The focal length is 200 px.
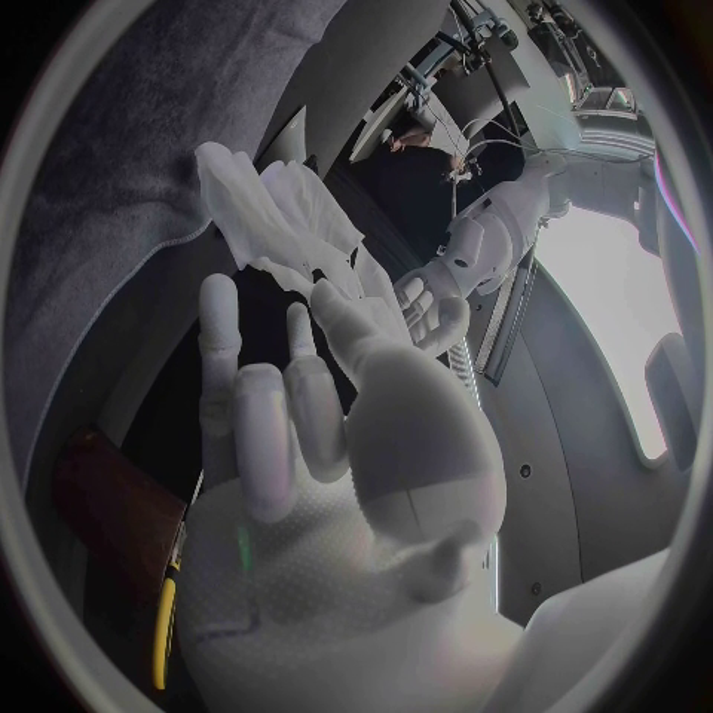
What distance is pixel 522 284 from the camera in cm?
52.2

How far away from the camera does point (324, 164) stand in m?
0.436

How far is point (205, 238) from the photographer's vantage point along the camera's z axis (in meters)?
0.175

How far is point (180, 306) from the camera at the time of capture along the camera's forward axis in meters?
0.197

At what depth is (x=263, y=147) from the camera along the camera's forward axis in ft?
0.542

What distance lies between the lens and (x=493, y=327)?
2.091 ft

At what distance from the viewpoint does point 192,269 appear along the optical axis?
182 millimetres

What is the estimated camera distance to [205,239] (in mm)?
177

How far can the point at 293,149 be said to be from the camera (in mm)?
225
